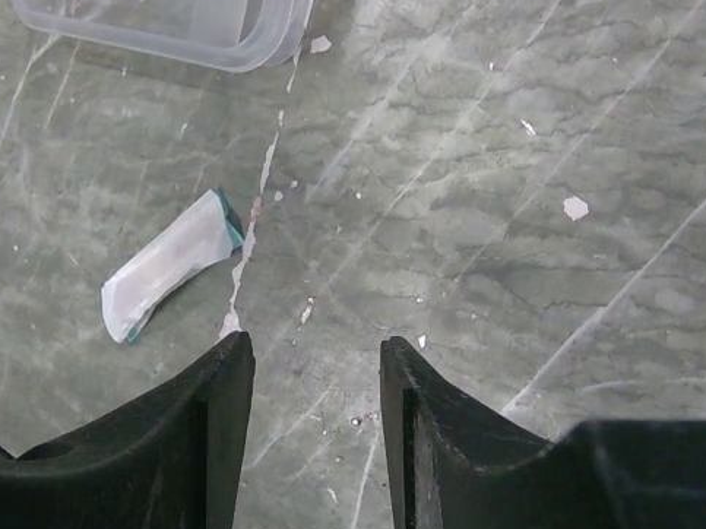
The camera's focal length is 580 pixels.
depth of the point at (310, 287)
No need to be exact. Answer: 9 in.
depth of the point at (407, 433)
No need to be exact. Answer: 3 in.
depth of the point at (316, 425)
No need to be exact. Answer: 9 in.
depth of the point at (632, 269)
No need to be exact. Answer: 7 in.
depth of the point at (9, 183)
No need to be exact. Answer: 12 in.
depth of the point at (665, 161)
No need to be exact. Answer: 7 in.
